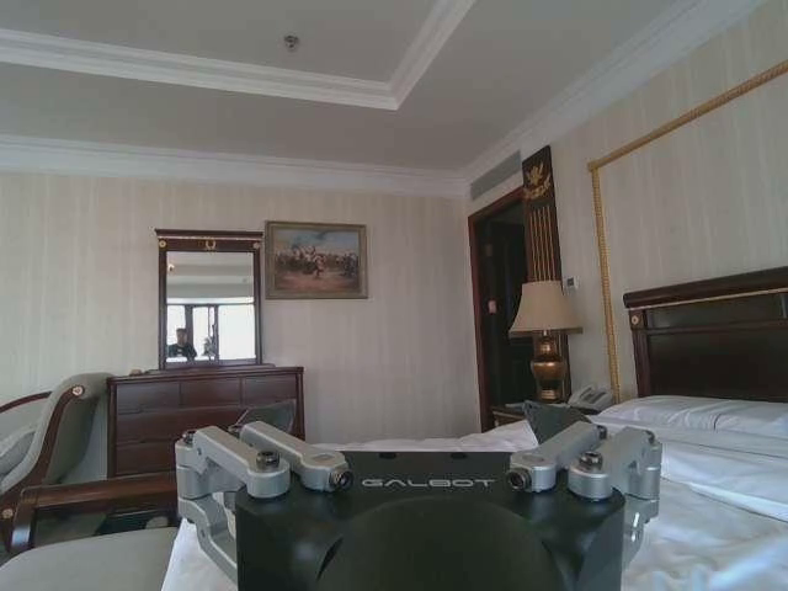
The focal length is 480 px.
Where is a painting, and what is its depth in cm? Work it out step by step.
Pixel: (315, 261)
Edges: (266, 260), (366, 260)
Size in pixels = 366 - 266 = 100 px
Physical size ≈ 77.6 cm
Depth = focal length * physical size / size in pixels = 480 * 77.6 / 100 = 372.5 cm
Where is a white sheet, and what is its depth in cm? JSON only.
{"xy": [723, 542], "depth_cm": 78.3}
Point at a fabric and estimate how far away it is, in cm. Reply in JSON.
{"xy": [127, 560], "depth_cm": 120.9}
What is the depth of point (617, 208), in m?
2.619
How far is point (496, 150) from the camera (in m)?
3.694
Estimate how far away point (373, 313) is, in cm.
384.9
